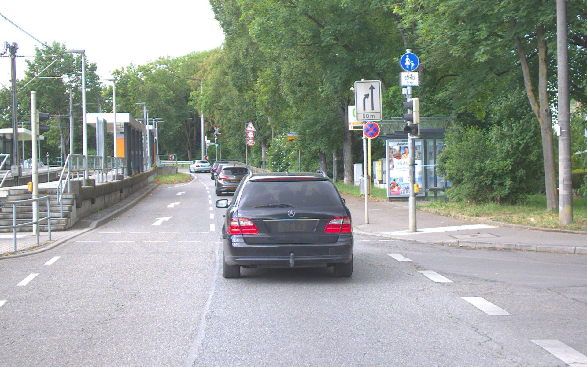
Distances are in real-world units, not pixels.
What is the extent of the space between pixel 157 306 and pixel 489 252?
9.17 m

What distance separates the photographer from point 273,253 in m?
13.2

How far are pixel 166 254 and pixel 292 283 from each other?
524cm

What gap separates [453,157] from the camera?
103 feet

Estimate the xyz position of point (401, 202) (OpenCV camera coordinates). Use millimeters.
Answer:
(3848, 788, 36537)

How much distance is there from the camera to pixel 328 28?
136ft

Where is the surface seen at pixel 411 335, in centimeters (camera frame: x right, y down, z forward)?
(110, 140, 954)

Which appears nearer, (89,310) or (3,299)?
(89,310)

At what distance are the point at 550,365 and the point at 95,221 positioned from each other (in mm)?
20562

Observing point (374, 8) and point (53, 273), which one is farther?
point (374, 8)

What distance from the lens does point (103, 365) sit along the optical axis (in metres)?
7.94

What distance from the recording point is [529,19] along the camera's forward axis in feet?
81.0

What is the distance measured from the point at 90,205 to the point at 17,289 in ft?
47.6

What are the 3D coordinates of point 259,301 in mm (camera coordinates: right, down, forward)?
(-370, 1370, 11888)

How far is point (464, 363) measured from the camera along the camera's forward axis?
818 cm

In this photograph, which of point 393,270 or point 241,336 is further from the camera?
point 393,270

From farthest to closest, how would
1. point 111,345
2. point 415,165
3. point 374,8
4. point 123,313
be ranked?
point 374,8 > point 415,165 > point 123,313 > point 111,345

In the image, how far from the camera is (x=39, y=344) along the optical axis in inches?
352

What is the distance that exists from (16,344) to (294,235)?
15.9ft

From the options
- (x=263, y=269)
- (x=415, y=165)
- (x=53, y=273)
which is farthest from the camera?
(x=415, y=165)

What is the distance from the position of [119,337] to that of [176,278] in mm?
5073

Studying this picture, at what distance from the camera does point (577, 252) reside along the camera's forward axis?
1830 cm

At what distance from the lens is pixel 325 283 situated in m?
14.1
